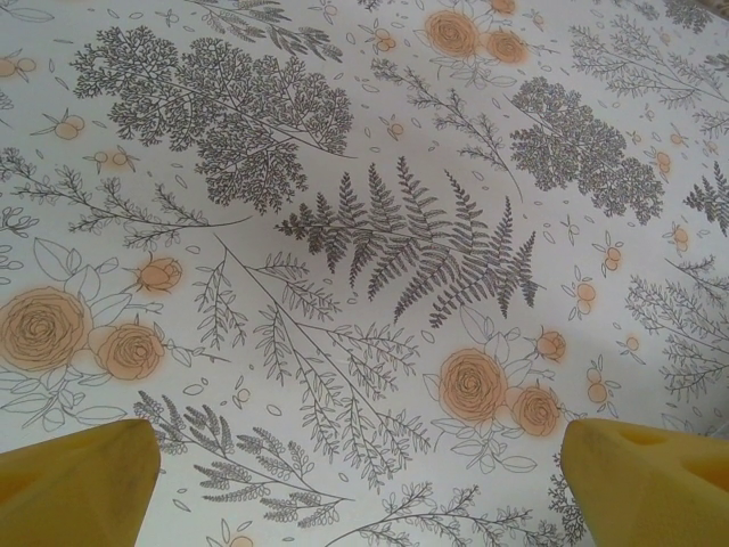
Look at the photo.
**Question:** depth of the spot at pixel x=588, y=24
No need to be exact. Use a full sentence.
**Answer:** The distance from the camera to the spot at pixel x=588, y=24 is 34 centimeters.

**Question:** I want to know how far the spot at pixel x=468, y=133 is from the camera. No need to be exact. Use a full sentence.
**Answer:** Measured from the camera, the spot at pixel x=468, y=133 is 29 centimeters away.

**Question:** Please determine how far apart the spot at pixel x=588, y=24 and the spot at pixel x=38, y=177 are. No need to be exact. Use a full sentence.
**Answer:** The spot at pixel x=588, y=24 and the spot at pixel x=38, y=177 sit about 39 centimeters from each other.

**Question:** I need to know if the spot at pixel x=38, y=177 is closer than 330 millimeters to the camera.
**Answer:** yes

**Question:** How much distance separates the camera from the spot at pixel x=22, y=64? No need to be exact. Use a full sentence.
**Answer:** The spot at pixel x=22, y=64 sits 24 centimeters from the camera.

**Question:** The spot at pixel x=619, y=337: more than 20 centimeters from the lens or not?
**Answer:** yes

